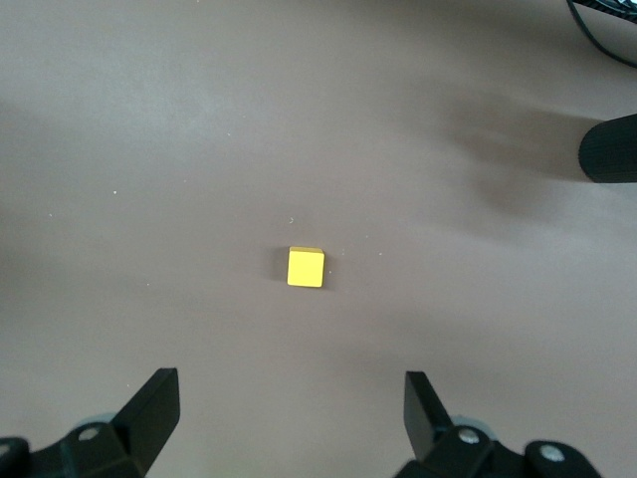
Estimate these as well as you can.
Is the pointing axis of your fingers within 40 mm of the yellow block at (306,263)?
Yes
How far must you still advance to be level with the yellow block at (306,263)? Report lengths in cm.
38.6
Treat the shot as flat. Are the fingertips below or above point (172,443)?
Above
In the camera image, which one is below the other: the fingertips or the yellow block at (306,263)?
The fingertips
